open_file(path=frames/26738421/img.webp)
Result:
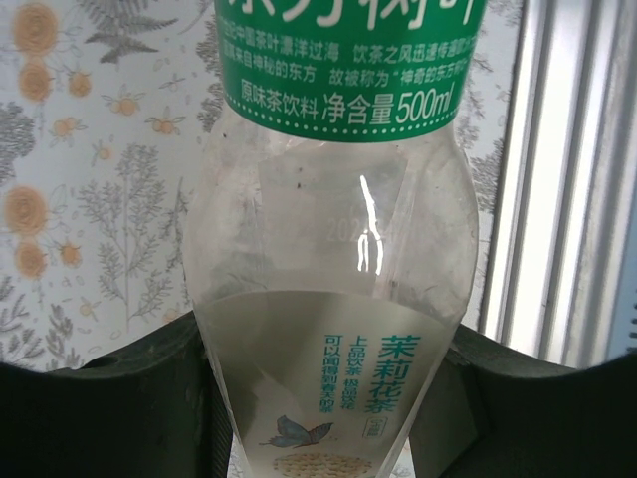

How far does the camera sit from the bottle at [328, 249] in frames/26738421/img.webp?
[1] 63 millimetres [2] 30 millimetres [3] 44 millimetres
1
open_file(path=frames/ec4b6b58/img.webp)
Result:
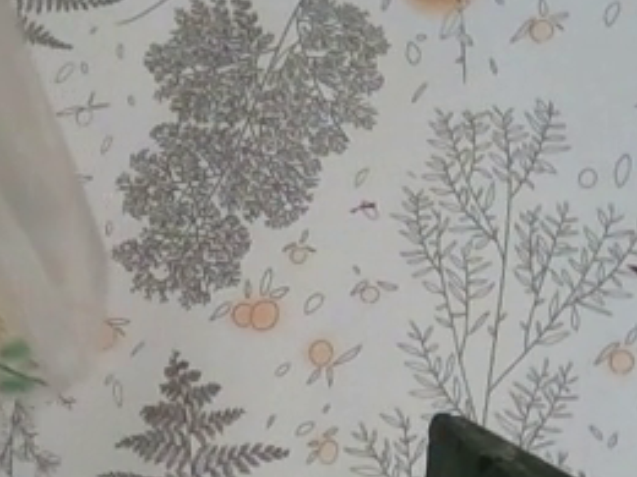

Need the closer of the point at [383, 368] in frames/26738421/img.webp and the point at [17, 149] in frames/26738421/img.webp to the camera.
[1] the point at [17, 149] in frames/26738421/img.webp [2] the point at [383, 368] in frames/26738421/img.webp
2
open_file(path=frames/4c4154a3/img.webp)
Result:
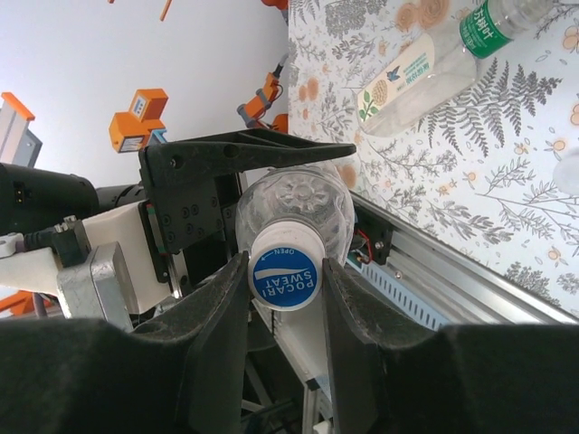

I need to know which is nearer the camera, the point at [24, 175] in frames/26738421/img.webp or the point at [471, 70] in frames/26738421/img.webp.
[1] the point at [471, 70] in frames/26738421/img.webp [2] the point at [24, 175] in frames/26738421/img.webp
1
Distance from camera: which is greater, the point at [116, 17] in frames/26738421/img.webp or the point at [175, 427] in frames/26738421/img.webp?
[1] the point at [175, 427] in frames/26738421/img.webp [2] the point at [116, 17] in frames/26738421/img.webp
2
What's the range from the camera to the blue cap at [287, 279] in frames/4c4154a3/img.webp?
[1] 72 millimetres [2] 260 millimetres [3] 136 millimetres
3
